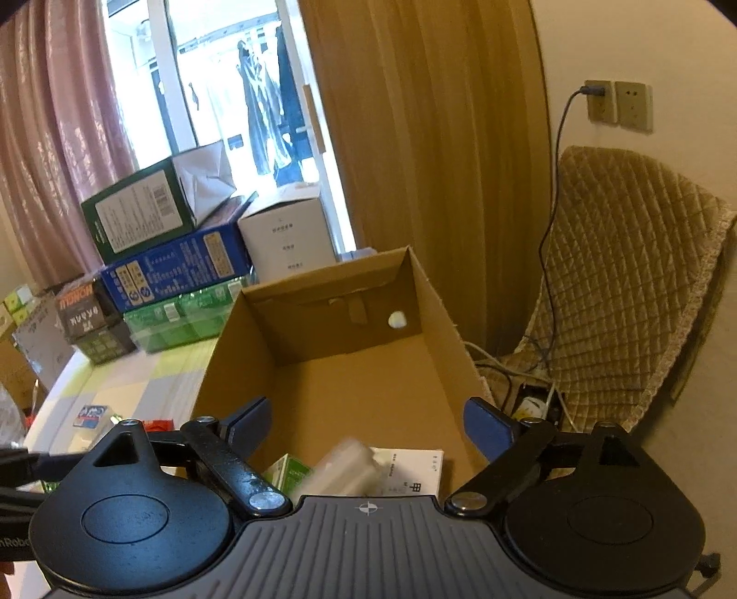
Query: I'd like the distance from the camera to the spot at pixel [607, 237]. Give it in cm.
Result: 49.6 centimeters
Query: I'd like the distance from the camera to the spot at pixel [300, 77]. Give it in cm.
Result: 114.8 centimeters
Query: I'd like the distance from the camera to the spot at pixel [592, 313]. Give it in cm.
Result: 57.4 centimeters
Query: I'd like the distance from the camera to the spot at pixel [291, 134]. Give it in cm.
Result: 183.0 centimeters
